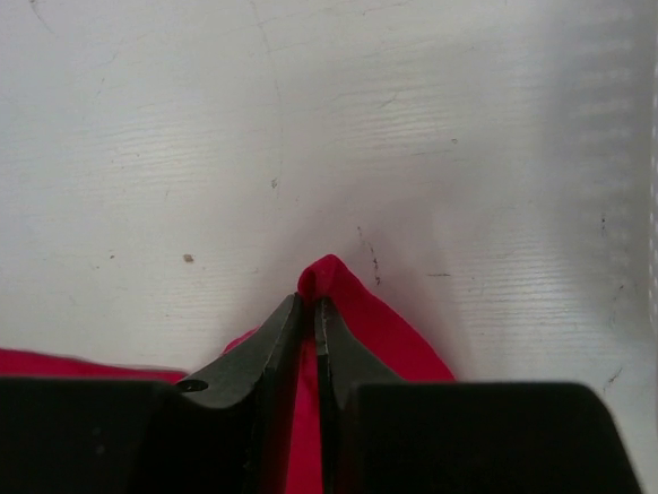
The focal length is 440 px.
**Depth estimate for the point at (19, 345), please. Give it in cm.**
Around 32.5 centimeters.

**distance camera the point at (576, 2)
Give it in cm.**
It's 17.5 centimeters away.

**What's the camera-distance offset of the point at (538, 67) beyond the point at (259, 373) in cm?**
10.4 centimeters.

**Do you think the point at (360, 182) or the point at (58, 327) is closer to the camera?**
Pretty sure it's the point at (360, 182).

**Is the camera more than 33 centimeters away from the point at (245, 211)?**
no

